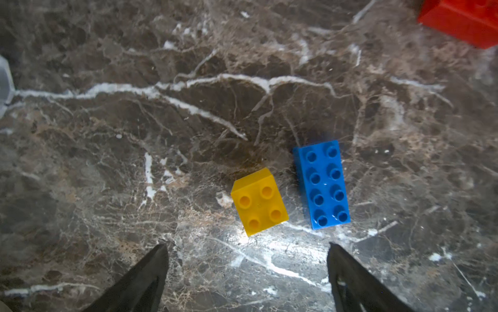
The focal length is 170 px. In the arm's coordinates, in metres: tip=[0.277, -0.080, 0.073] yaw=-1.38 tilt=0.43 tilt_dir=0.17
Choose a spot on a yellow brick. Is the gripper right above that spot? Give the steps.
Yellow brick: pixel (259, 205)
Spot straight below the gripper: (247, 232)
Error right in the image: about 0.009 m
Error up in the image: about 0.019 m
Image right, in the arm's axes = (cos(yaw), sin(yaw)) = (cos(-1.38), sin(-1.38)) = (0.190, -0.982)
Image up, in the arm's axes = (-sin(yaw), cos(yaw)) = (0.982, 0.190)
Move = error right * image right + error up * image up = 0.009 * (0.190, -0.982) + 0.019 * (0.982, 0.190) = (0.020, -0.005) m
Target = tip + move = (0.277, -0.080) + (0.020, -0.005) = (0.297, -0.085) m
Length of the move = sqrt(0.020^2 + (-0.005)^2) = 0.021 m
Lined up (within 0.02 m)? 0.021 >= 0.02, so no
